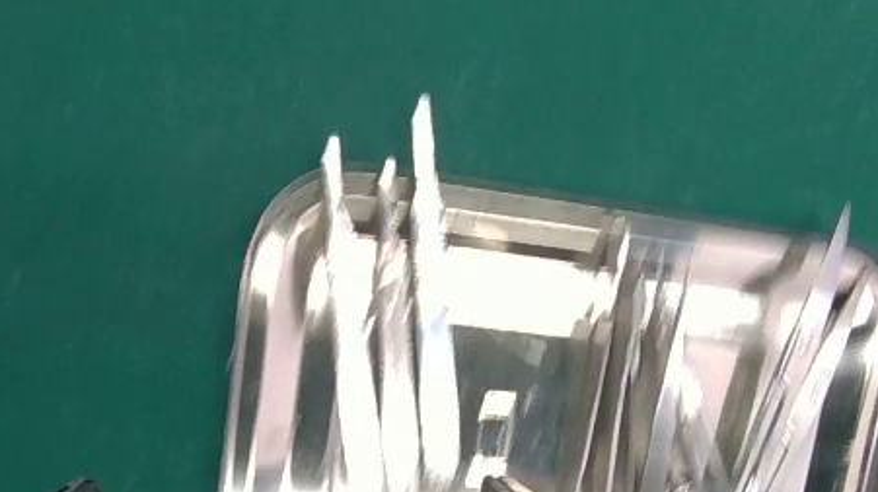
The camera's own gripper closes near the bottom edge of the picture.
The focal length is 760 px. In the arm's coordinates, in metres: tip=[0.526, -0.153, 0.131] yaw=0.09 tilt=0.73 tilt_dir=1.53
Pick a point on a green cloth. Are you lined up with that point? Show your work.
Green cloth: at (6, 121)
Where the gripper would land if lowered vertically: (266, 396)
Error right in the image: about -0.080 m
Error up in the image: about 0.086 m
Image right, in the arm's axes = (cos(yaw), sin(yaw)) = (cos(0.09), sin(0.09)) = (0.996, 0.090)
Image up, in the arm's axes = (-sin(yaw), cos(yaw)) = (-0.090, 0.996)
Move = error right * image right + error up * image up = -0.080 * (0.996, 0.090) + 0.086 * (-0.090, 0.996) = (-0.087, 0.078) m
Goal = tip + move = (0.526, -0.153) + (-0.087, 0.078) = (0.439, -0.075) m
Length of the move = sqrt((-0.087)^2 + 0.078^2) = 0.117 m
Lined up (within 0.02 m)? 0.117 >= 0.02, so no
